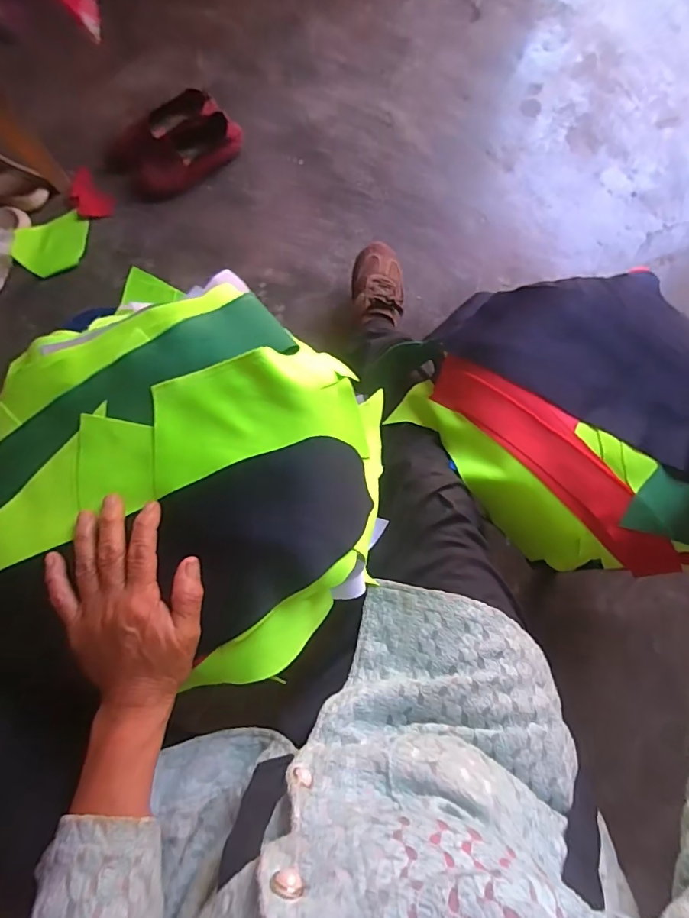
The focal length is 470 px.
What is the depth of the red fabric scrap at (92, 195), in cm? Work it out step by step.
Endpoints: (73, 175), (109, 216)
True span ≈ 11.1 cm
Apparent span = sqrt((109 - 73)^2 + (216 - 175)^2) = 55 px
Depth = focal length * true span / apparent span = 470 * 11.1 / 55 = 94.9 cm
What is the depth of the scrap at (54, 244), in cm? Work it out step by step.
Endpoints: (10, 254), (89, 226)
True span ≈ 16.8 cm
Apparent span = sqrt((89 - 10)^2 + (254 - 226)^2) = 84 px
Depth = focal length * true span / apparent span = 470 * 16.8 / 84 = 94.0 cm
